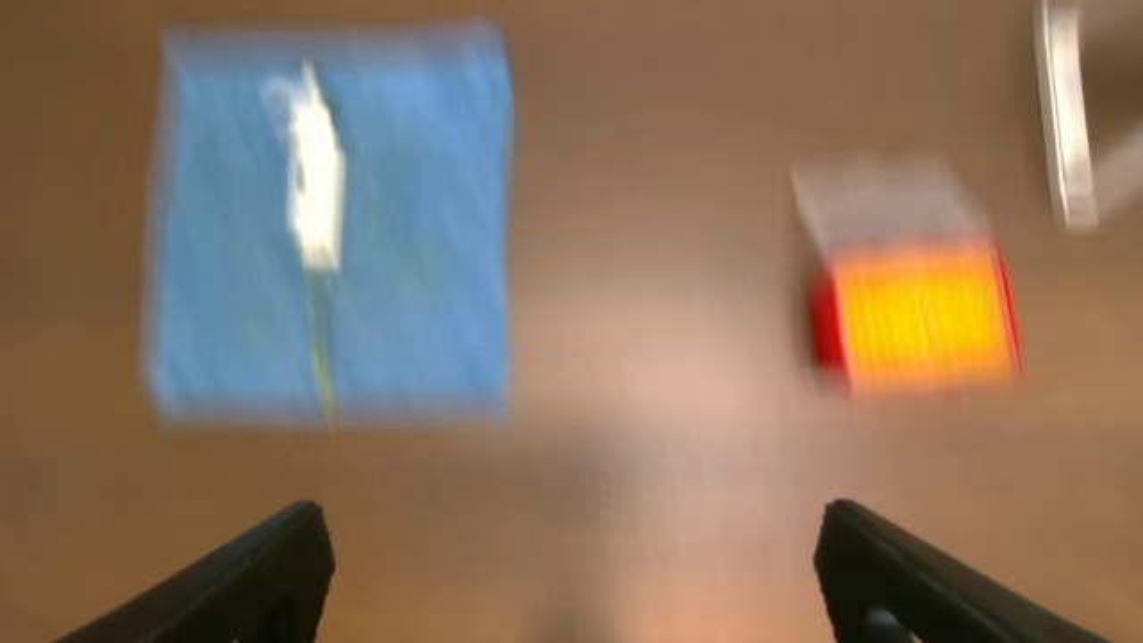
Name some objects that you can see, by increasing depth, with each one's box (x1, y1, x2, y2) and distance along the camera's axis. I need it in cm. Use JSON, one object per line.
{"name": "red and orange box", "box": [811, 239, 1022, 393], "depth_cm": 43.1}
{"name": "silver metal object", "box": [1036, 0, 1143, 230], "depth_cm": 51.7}
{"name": "blue cloth", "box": [146, 25, 513, 420], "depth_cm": 52.0}

